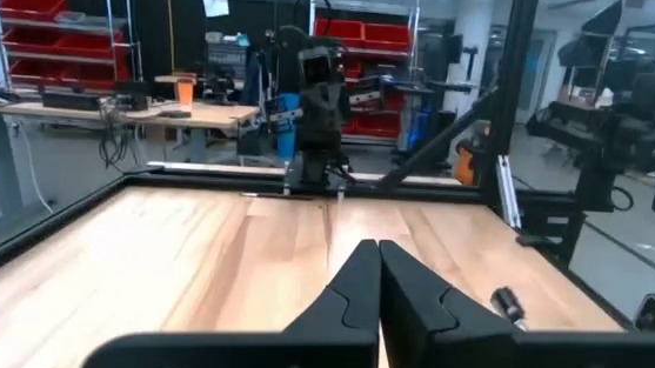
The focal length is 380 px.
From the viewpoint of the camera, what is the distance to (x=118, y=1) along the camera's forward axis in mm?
4572

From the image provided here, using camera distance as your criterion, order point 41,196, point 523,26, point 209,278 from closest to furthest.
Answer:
1. point 209,278
2. point 523,26
3. point 41,196

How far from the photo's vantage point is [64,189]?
9.530ft

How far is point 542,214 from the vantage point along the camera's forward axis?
2.584ft

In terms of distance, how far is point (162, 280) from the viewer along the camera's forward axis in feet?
1.497

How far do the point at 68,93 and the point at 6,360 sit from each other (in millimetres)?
2163

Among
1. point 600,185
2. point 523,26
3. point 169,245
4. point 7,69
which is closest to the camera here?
point 169,245

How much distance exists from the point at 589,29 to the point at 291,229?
5.143m

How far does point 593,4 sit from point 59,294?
18.663 feet

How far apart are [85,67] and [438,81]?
4.141 m

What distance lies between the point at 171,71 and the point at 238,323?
5055 millimetres

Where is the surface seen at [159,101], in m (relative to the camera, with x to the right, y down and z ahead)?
(-1.031, -0.504, 2.392)

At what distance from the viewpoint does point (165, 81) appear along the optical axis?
14.913 feet

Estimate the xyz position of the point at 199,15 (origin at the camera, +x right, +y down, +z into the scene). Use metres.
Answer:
(-1.549, -2.037, 4.718)

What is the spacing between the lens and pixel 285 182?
2.547ft

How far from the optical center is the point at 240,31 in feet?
15.507

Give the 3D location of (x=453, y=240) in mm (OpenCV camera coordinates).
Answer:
(206, 92, 612)

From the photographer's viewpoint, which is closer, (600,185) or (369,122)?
(600,185)

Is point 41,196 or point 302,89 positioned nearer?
point 302,89

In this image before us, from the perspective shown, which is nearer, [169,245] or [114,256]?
[114,256]

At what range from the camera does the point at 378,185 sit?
0.792 metres

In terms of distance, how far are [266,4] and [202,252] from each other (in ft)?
15.681

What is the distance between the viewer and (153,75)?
190.07 inches
